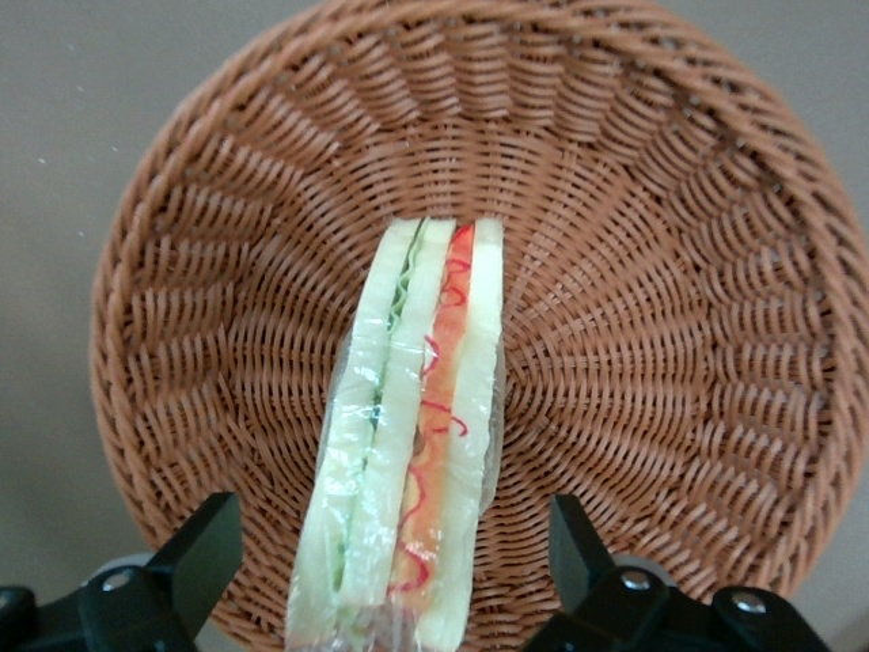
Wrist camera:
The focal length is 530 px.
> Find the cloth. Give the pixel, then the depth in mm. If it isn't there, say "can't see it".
can't see it
> Find a sandwich. Give the pixel, then the depth in mm. If it isn't there, say "can't see it".
(408,447), 157 mm
